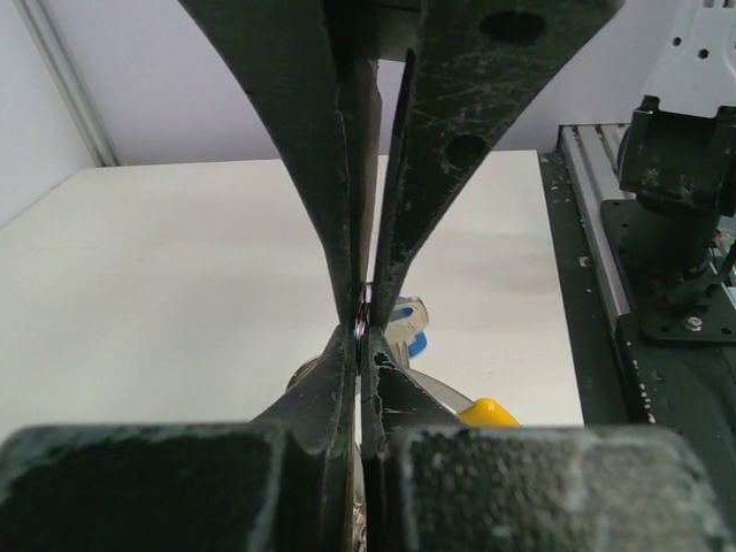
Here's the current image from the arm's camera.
**Question:** distance camera the point at (x=8, y=294)
Answer in a sentence.
**Answer:** I'd say 0.527 m.

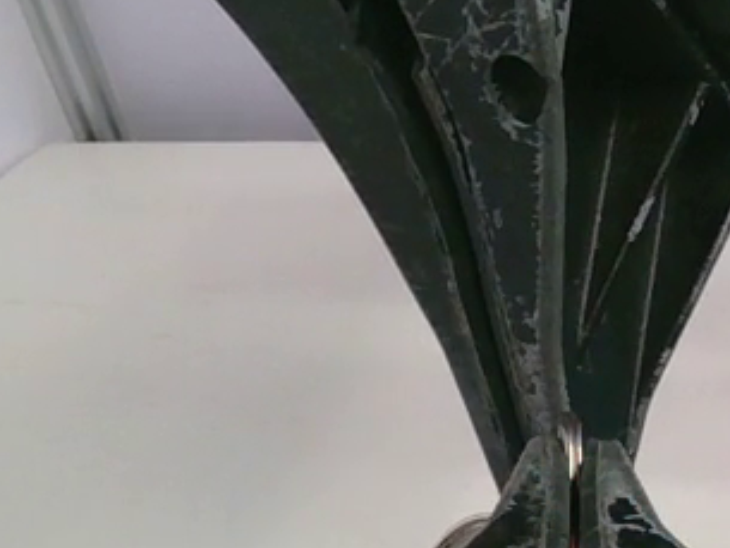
**Question:** distance camera the point at (x=51, y=384)
Answer in a sentence.
**Answer:** I'd say 0.590 m.

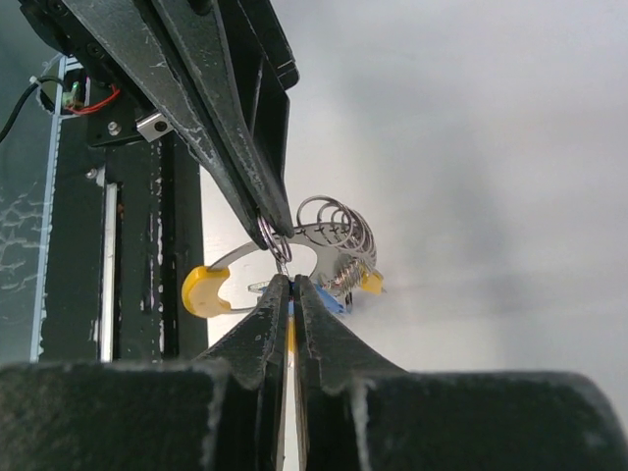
**Question:** distance camera the point at (x=83, y=334)
Answer in a sentence.
**Answer:** I'd say 0.370 m.

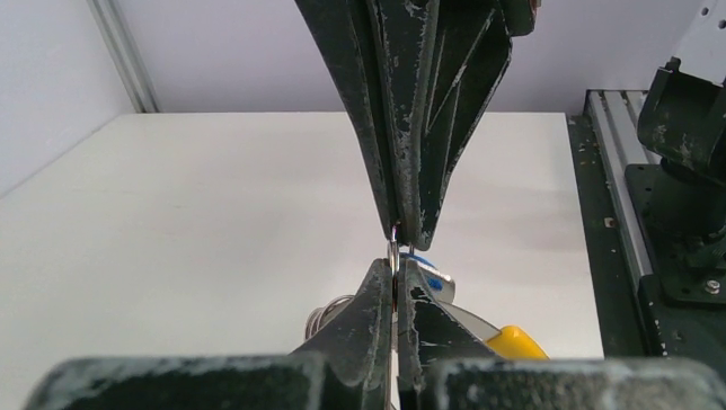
**Question:** distance camera the point at (x=192, y=311)
Answer in a sentence.
**Answer:** I'd say 0.430 m.

